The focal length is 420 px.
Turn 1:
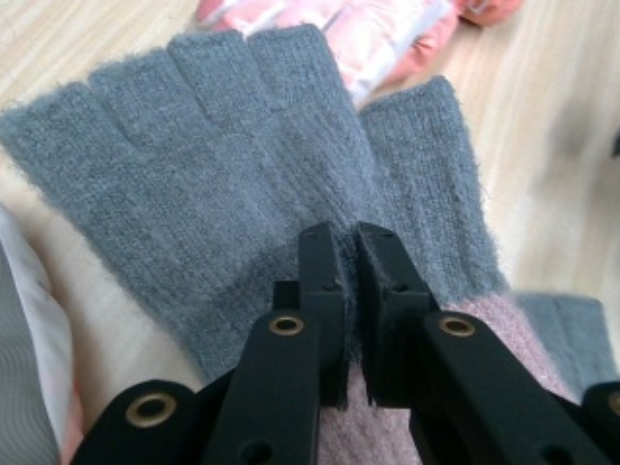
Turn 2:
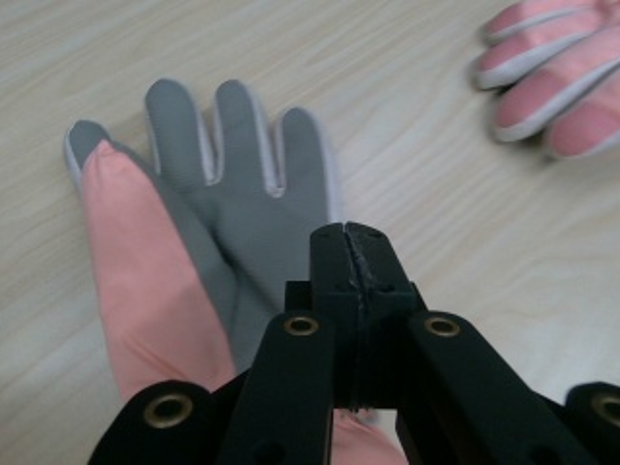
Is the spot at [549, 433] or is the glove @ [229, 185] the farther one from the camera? The glove @ [229, 185]
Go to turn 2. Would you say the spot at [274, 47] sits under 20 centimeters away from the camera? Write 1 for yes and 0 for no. 0
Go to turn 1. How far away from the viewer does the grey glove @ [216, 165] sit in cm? Roughly 11.4 centimeters
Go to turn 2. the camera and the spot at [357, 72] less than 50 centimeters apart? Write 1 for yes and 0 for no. 1
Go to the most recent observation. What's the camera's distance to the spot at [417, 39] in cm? Roughly 26.1 centimeters
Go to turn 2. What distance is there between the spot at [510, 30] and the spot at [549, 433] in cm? Roughly 25.7 centimeters
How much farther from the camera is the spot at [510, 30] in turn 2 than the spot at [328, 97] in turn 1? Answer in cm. 11.3 centimeters
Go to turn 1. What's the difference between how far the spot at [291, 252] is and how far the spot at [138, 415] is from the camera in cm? Roughly 6.4 centimeters
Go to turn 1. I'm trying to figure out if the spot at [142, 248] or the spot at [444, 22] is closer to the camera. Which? The spot at [142, 248]
